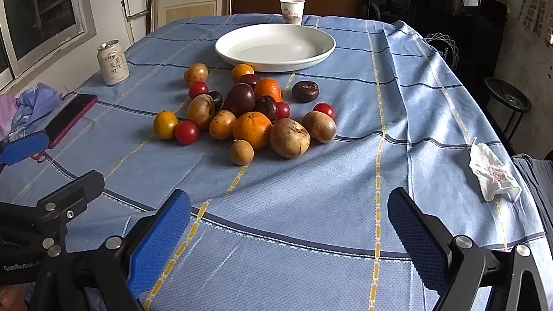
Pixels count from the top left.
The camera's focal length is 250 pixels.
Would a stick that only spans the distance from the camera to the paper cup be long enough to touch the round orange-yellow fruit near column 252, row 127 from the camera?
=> yes
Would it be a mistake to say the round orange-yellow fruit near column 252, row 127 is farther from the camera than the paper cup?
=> yes
